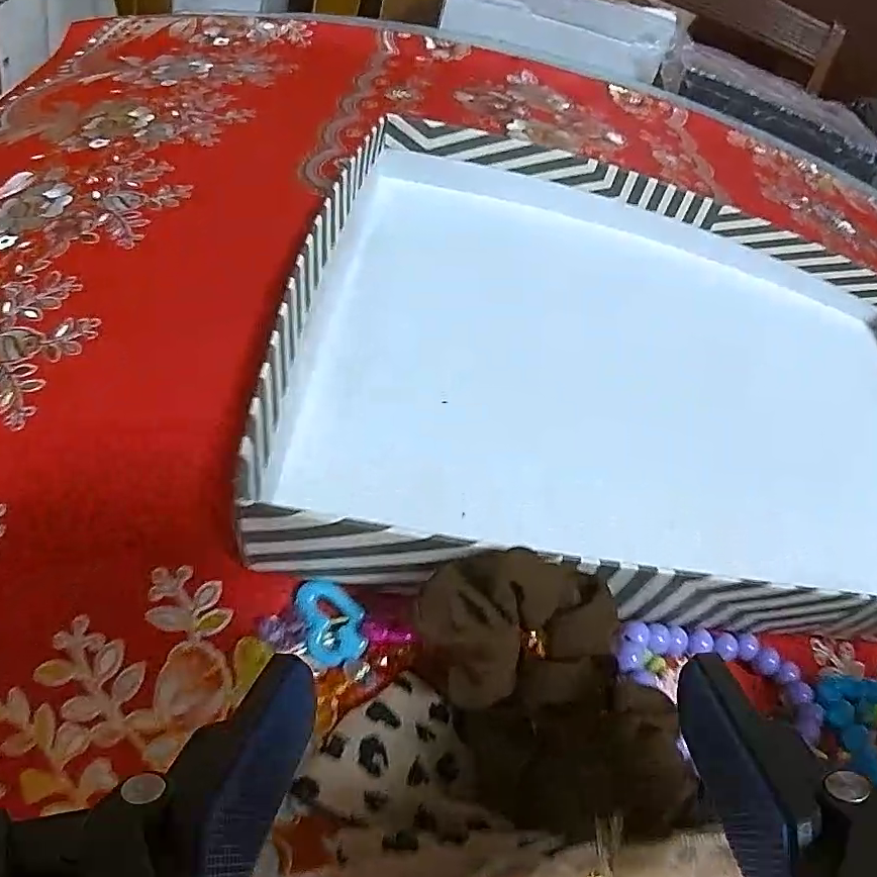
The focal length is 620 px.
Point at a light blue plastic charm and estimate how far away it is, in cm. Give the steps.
Location: (332, 630)
Opposite edges: (322, 580), (343, 664)
Size in pixels = √((343 − 322)² + (664 − 580)²) = 87 px
Physical size ≈ 2.3 cm
Depth = focal length × physical size / size in pixels = 620 × 2.3 / 87 = 16.4 cm
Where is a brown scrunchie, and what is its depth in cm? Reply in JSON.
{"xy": [574, 745], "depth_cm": 13.2}
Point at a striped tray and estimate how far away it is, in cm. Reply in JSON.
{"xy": [276, 534], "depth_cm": 14.4}
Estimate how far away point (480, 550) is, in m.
0.143
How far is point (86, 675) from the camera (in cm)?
13.4
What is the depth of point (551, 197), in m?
0.294
